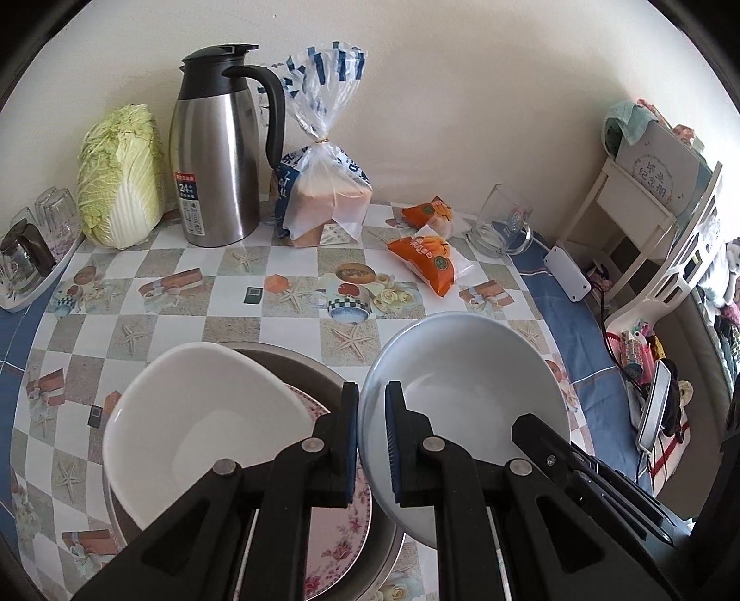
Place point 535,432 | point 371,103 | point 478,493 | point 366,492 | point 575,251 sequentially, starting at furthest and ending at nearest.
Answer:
point 575,251 → point 371,103 → point 366,492 → point 535,432 → point 478,493

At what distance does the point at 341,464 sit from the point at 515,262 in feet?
1.69

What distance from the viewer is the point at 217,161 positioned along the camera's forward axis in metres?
0.27

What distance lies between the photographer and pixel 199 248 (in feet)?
1.13

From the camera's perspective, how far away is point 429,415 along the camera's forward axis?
14.6 centimetres

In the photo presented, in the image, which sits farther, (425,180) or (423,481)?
(425,180)

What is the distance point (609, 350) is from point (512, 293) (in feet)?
0.85

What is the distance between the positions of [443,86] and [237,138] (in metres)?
0.32

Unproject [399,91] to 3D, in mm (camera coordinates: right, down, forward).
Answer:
(48, -351, 336)

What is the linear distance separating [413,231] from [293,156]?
23.5 centimetres

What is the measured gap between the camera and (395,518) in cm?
8.9

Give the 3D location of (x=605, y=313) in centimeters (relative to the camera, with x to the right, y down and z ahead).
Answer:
(50.4, -1.0, 45.1)

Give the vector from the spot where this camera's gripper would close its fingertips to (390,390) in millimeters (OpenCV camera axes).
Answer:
(9, -5, -15)

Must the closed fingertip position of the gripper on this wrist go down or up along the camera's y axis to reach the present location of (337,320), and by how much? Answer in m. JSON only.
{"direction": "up", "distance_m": 0.031}

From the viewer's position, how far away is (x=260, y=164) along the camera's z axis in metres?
0.38

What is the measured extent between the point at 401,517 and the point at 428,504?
1.38 inches

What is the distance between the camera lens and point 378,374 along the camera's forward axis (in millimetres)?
128

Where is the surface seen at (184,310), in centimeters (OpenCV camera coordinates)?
(-21.5, -0.8, 28.0)

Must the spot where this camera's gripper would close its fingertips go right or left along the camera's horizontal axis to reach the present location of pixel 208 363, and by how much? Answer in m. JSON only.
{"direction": "left", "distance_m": 0.100}

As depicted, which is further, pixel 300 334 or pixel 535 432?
pixel 300 334

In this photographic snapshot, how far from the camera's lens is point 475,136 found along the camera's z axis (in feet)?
1.33

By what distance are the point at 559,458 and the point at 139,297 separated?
42.8cm

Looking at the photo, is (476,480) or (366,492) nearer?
(476,480)

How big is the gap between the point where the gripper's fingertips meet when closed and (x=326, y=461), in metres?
0.06

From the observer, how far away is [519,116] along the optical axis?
36.8 centimetres

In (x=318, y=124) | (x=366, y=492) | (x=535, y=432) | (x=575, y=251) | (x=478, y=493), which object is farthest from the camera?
(x=575, y=251)

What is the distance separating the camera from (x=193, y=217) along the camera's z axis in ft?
1.01
